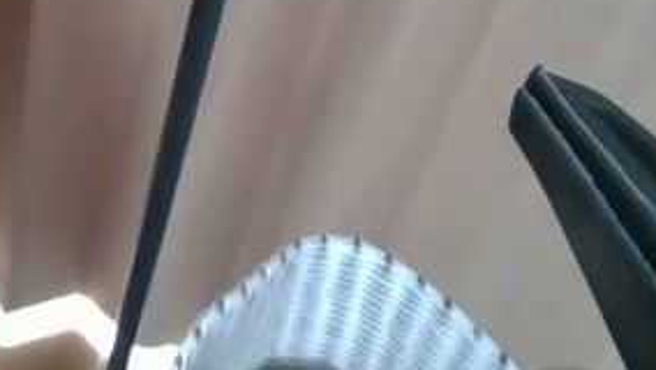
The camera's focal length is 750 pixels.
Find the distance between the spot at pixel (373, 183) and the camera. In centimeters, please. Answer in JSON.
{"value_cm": 88.8}

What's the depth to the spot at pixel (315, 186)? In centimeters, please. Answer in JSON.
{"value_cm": 88.4}

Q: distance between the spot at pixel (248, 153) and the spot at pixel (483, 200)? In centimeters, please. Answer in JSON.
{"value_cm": 27.8}

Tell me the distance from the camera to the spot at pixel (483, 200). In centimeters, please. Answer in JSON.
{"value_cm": 91.5}

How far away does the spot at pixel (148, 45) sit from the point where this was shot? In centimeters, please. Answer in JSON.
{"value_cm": 74.0}

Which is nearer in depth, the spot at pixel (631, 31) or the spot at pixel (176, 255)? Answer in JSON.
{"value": "spot at pixel (631, 31)"}

